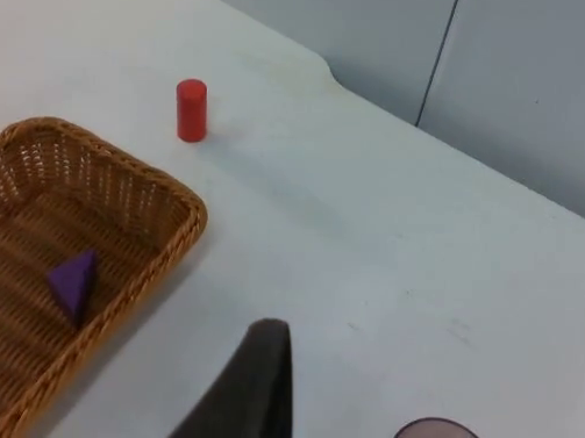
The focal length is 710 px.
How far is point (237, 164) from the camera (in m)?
0.71
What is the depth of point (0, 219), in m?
0.61
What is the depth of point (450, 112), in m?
0.78
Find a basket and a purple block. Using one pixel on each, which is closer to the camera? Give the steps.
Basket: pixel (45, 193), depth ≈ 64.1 cm
Purple block: pixel (73, 278), depth ≈ 54.5 cm
Compare the depths: 54.5 < 64.1
Closer to the camera: purple block
